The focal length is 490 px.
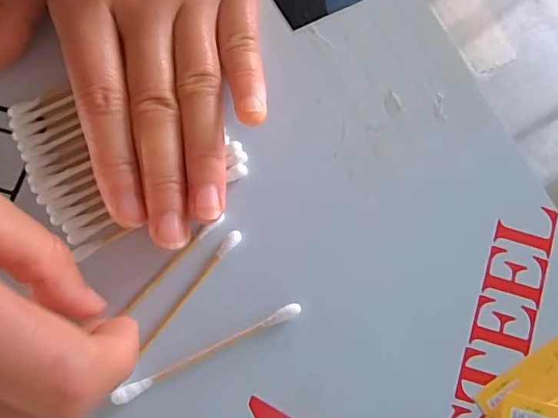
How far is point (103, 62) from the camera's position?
17.8 cm

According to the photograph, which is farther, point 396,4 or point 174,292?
point 396,4

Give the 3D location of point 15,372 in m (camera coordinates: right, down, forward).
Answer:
(-0.056, 0.035, 0.108)

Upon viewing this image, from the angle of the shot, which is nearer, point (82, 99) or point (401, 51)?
point (82, 99)

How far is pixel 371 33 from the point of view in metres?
0.205

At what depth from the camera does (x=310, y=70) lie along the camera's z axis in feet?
0.664

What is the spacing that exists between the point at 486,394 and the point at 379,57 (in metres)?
0.138

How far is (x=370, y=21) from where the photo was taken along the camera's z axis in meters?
0.206

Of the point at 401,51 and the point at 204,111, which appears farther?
the point at 401,51

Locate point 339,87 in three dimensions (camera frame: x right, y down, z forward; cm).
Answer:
(2.5, -4.9, 20.1)

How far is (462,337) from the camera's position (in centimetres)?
17.6

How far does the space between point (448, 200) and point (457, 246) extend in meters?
0.019

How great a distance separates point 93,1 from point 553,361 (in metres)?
0.208

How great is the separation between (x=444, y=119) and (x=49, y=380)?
0.163 meters

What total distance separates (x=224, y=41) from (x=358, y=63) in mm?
55

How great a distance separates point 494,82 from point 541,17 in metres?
0.037

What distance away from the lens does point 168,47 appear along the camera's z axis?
7.20 inches

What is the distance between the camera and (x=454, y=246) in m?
0.184

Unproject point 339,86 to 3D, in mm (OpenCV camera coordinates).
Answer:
(25, -50, 201)

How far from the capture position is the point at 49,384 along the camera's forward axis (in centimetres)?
11.0

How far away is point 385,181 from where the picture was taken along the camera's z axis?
0.627ft
